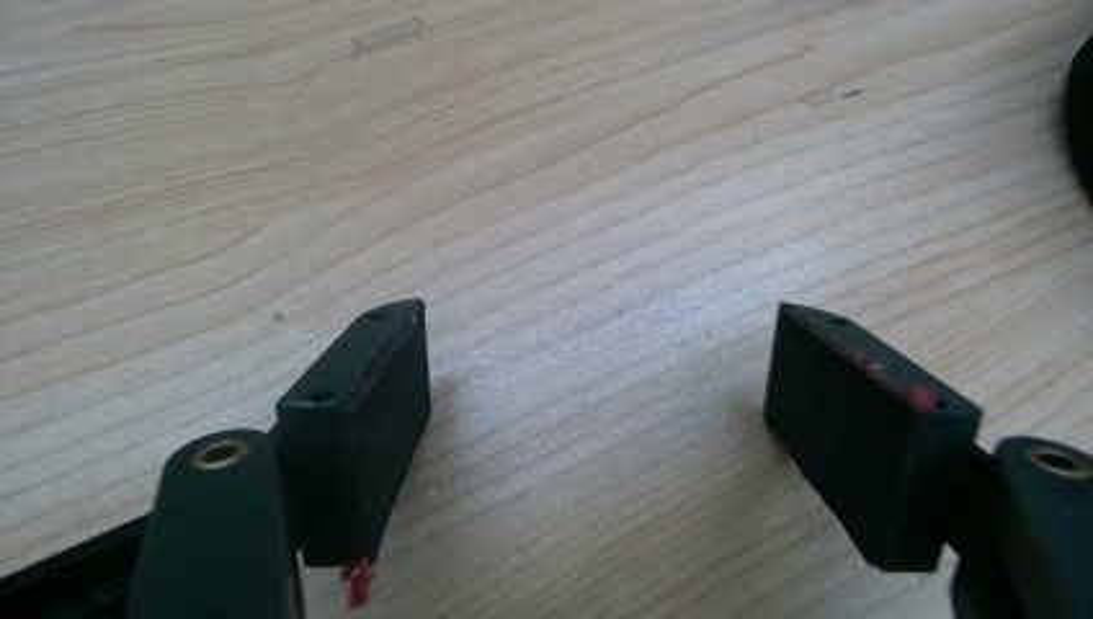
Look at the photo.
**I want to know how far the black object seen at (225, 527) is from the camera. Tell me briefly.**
Its depth is about 6.0 cm.

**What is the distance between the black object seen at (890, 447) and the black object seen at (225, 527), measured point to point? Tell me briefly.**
Around 8.3 cm.

